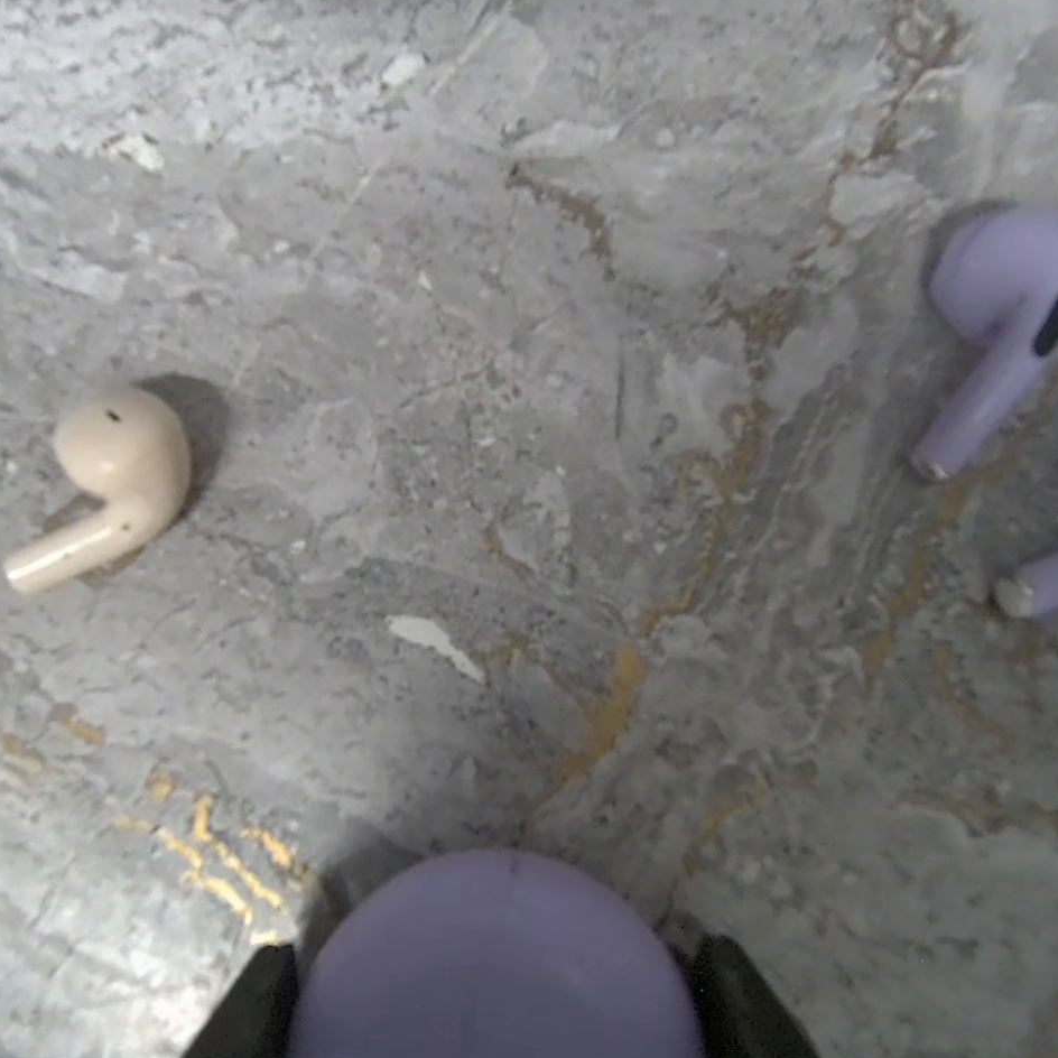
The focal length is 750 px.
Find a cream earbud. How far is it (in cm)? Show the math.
Position in the image: (119, 474)
Opposite edges: (78, 576), (148, 391)
Size in the image = √((148 − 78)² + (576 − 391)²) = 198 px
Actual size ≈ 2.6 cm
Depth = focal length × actual size / size in the image = 750 × 2.6 / 198 = 9.8 cm
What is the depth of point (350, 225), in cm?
11.0
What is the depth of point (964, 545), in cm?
10.2
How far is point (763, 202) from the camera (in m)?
0.107
